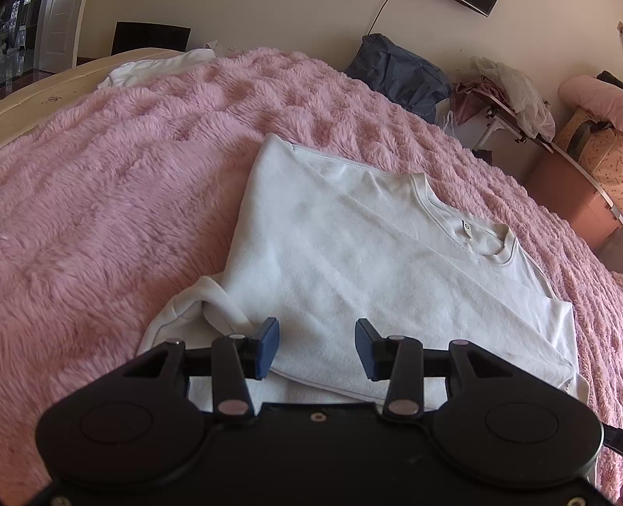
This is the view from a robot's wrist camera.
Which is closer to where the photo was taken from, the pink fluffy blanket near (116, 175) or the dark blue bag near (405, 74)? Reply in plain English.
=> The pink fluffy blanket near (116, 175) and the dark blue bag near (405, 74) differ in depth, and the closer of them is the pink fluffy blanket.
Which is closer to where the photo was taken from, the point at (535, 80) or the point at (358, 397)? Reply in plain English.
=> The point at (535, 80) and the point at (358, 397) differ in depth, and the closer of them is the point at (358, 397).
Which is closer to where the photo was taken from, the point at (368, 224) or the cluttered rack near (506, 97)? Reply in plain English.
=> The point at (368, 224) and the cluttered rack near (506, 97) differ in depth, and the closer of them is the point at (368, 224).
Which is closer to where the photo was taken from, the point at (418, 19) or the point at (308, 363)? Reply in plain English.
=> The point at (418, 19) and the point at (308, 363) differ in depth, and the closer of them is the point at (308, 363).
